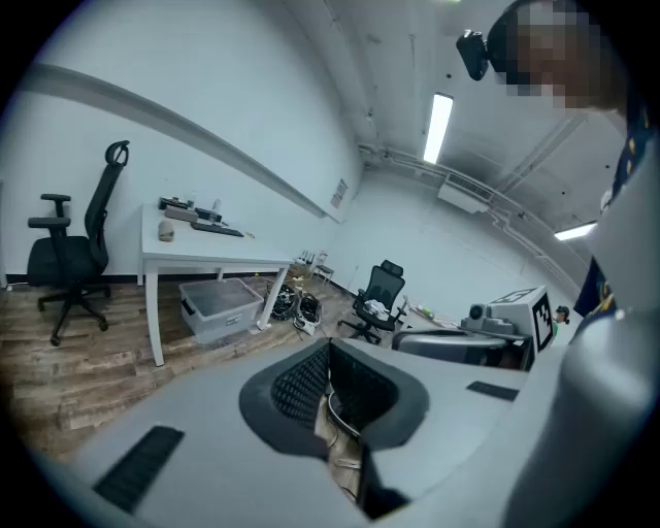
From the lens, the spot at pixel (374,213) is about 3.19 metres away.
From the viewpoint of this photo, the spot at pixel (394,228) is 3.03 metres away.
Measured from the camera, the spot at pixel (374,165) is 2.95 metres away.
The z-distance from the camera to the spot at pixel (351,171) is 2.76 metres.
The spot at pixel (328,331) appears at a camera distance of 1.79 metres.
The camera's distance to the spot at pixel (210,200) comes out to 1.25 metres.
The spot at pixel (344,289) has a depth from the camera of 3.42 metres.
